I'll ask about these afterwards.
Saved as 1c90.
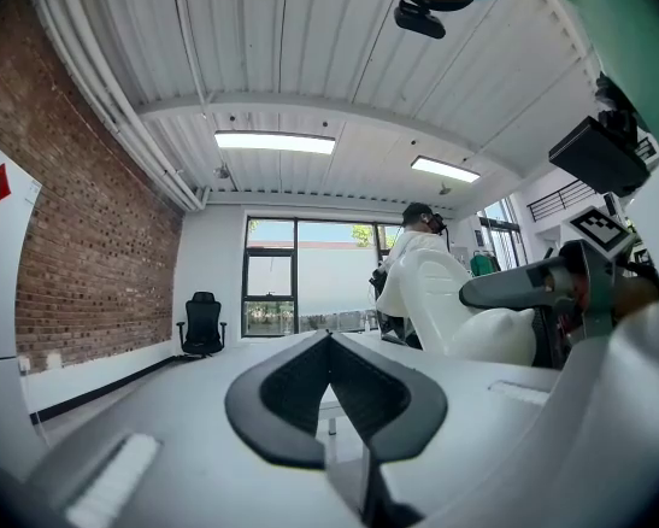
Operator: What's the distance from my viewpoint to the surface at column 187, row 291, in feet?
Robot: 8.2 ft
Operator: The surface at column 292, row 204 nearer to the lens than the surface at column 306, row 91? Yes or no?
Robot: no
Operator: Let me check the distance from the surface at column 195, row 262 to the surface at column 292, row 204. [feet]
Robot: 6.3 ft
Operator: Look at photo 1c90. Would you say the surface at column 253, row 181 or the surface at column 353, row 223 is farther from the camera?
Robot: the surface at column 353, row 223
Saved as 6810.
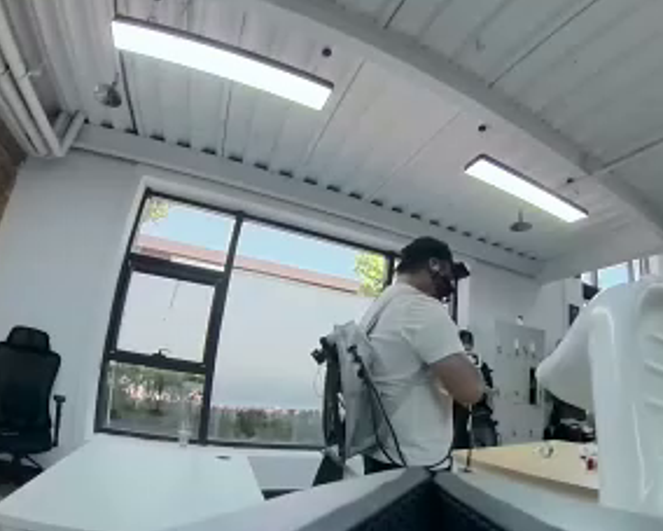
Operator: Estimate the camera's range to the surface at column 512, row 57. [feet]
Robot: 5.4 ft
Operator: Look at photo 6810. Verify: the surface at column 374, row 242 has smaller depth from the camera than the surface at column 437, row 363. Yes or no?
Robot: no
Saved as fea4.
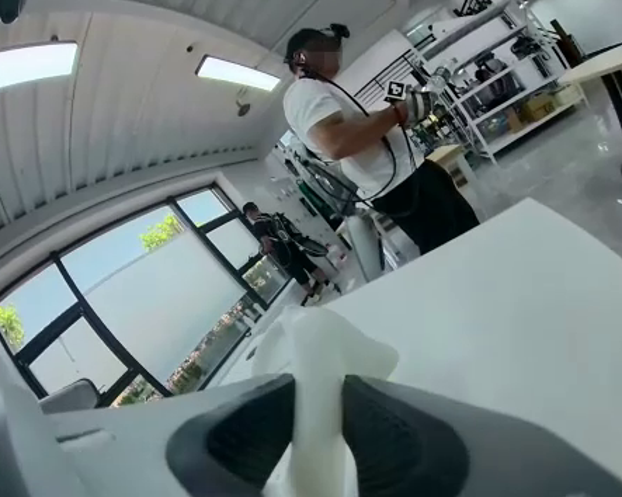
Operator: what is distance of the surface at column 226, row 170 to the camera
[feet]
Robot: 10.4 ft
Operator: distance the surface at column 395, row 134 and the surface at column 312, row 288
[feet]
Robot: 8.1 ft
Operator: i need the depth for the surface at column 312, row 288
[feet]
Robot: 9.6 ft
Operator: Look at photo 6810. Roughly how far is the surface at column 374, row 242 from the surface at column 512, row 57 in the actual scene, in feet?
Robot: 7.5 ft
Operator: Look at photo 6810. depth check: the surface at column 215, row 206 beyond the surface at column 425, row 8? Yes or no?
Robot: yes
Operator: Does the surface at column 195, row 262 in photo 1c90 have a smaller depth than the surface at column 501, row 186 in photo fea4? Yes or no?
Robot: no
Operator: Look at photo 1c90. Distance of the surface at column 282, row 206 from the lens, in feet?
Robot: 10.0 ft
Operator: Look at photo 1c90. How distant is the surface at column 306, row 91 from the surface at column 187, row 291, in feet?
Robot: 10.6 ft
